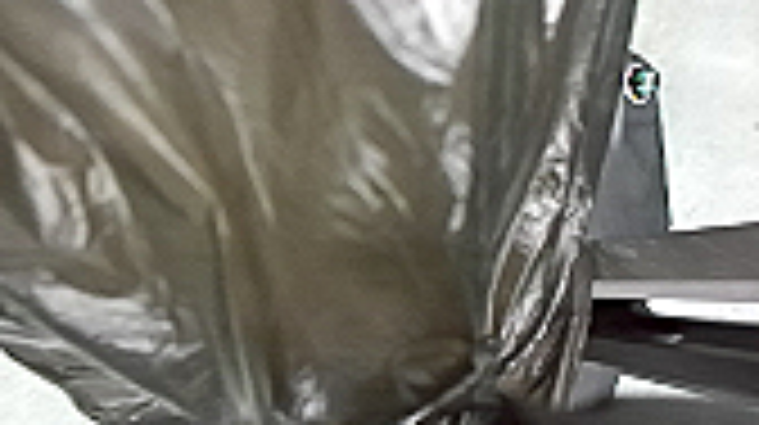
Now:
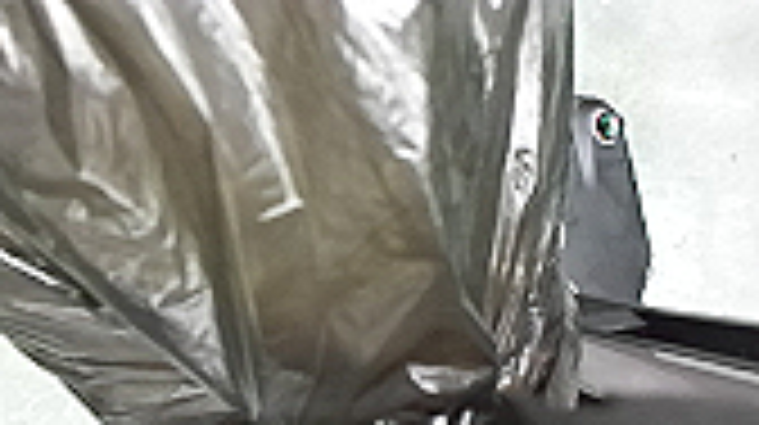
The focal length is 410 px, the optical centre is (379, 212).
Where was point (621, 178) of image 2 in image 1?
[648, 141]
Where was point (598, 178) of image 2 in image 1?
[625, 141]
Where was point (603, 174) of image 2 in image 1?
[630, 136]
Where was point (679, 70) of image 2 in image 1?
[714, 28]
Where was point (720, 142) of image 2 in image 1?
[745, 110]
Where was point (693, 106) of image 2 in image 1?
[722, 69]
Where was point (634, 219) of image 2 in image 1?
[657, 185]
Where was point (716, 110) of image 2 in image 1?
[745, 75]
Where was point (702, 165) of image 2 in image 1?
[723, 133]
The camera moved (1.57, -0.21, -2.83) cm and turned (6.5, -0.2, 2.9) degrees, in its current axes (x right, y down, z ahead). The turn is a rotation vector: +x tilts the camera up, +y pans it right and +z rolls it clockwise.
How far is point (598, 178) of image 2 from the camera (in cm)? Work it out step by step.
Same point in image 1: (625, 141)
Lens distortion: small
Corrected for the turn = (625, 141) rotated by (-6.5, 0.2, -2.9) degrees = (621, 176)
Parallax in x = 621 - 598 = 23 px
Pixels from centre = 621 - 379 = 242 px
Depth = (focal length × move right - pixels from centre × move ahead) / parallax = (410 × 1.57 - 242 × (-2.83)) / 23 = (643.7 - (-684.86)) / 23 = 1328.56 / 23 = 57.8 cm
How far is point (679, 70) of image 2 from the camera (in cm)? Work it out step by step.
Same point in image 1: (714, 28)
Lens distortion: small
Corrected for the turn = (714, 28) rotated by (-6.5, 0.2, -2.9) degrees = (693, 65)
Parallax in x = 693 - 679 = 14 px
Pixels from centre = 693 - 379 = 314 px
Depth = (focal length × move right - pixels from centre × move ahead) / parallax = (410 × 1.57 - 314 × (-2.83)) / 14 = (643.7 - (-888.62)) / 14 = 1532.32 / 14 = 109.5 cm
